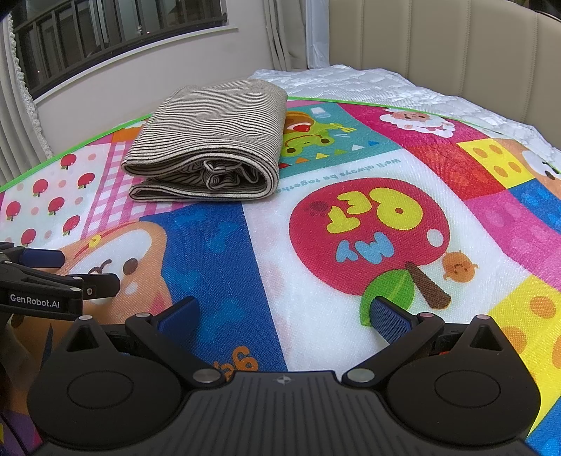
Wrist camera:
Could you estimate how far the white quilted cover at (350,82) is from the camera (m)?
0.560 m

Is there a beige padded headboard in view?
yes

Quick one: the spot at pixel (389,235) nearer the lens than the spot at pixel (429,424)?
no

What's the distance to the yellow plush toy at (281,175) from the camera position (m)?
no yellow plush toy in this image

